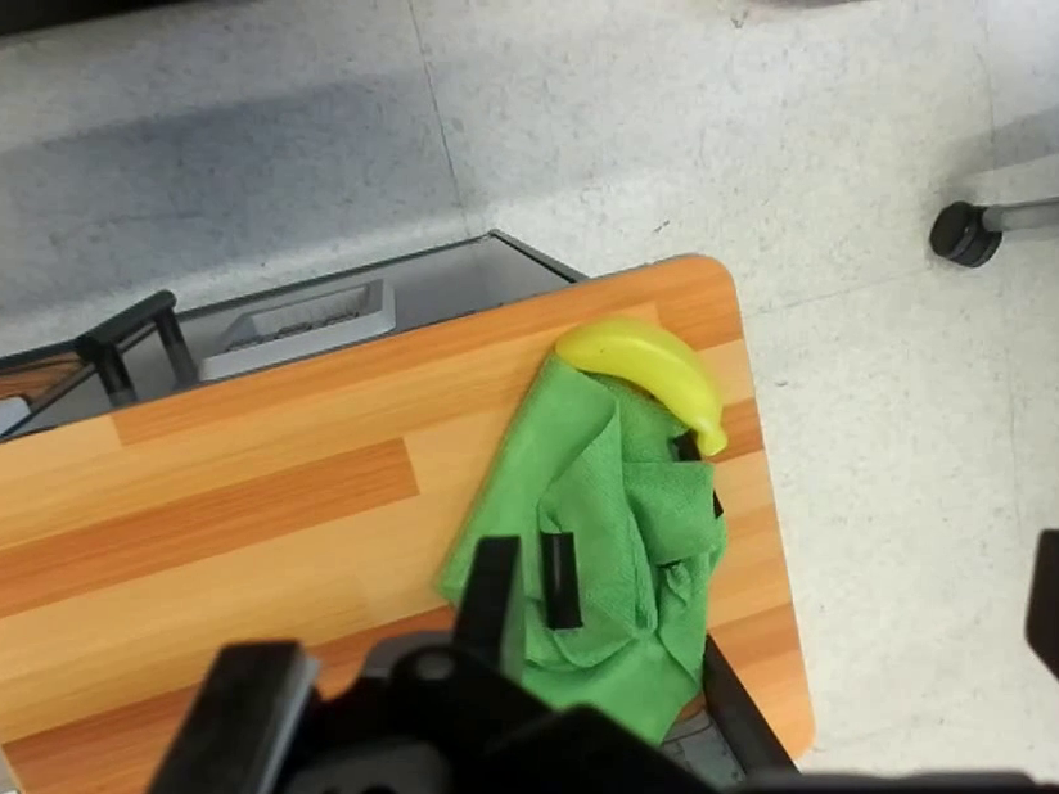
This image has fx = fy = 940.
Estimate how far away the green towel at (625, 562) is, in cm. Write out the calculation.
Real size ≈ 12.8 cm
Edge pixels: (480, 493), (707, 601)
Apparent size = √((707 - 480)² + (601 - 493)²) = 251 px
Depth = focal length · real size / apparent size = 940 · 12.8 / 251 = 47.9 cm
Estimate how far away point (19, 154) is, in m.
0.88
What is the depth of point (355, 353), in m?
0.44
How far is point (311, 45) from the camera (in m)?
0.90
